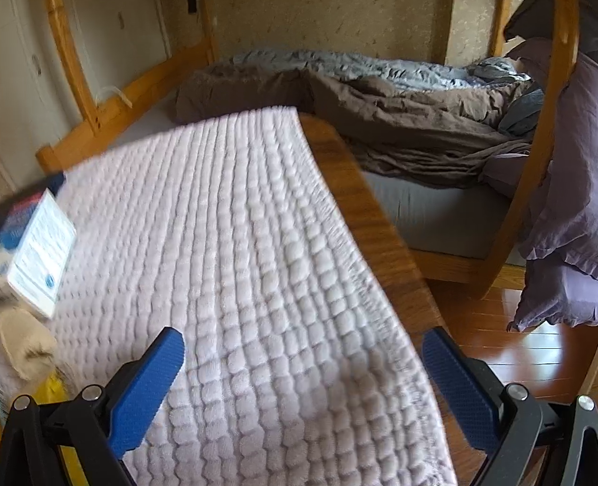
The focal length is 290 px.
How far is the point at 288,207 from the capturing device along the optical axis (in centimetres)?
17.2

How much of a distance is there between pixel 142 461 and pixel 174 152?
223mm

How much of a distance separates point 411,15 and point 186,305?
86.07 inches

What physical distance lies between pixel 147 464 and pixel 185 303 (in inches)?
3.19

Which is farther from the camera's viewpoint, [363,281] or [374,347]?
[363,281]

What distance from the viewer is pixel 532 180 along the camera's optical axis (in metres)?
0.50

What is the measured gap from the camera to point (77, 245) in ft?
0.54

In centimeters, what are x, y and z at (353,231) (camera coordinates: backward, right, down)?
(-15.9, 3.0, -0.6)

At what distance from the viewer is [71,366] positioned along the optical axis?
11.0 centimetres

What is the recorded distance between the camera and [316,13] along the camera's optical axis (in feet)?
5.13

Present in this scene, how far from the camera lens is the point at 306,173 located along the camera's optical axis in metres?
0.19

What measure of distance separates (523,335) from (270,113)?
1214 mm

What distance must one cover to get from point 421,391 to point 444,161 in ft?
2.78

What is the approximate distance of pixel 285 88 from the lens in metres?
0.91

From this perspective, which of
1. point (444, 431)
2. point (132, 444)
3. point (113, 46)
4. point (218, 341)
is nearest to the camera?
point (132, 444)

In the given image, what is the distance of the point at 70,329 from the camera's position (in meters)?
0.12

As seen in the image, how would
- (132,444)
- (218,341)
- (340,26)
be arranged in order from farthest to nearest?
(340,26)
(218,341)
(132,444)

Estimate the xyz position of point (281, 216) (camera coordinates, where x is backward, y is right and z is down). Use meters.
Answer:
(-0.166, -0.010, -0.015)

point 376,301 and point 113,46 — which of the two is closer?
point 376,301

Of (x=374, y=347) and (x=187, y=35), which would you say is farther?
(x=187, y=35)

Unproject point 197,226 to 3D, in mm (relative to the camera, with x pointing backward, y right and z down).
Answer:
(-166, -61, -10)

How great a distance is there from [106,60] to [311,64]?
51.41 inches

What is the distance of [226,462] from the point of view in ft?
0.29
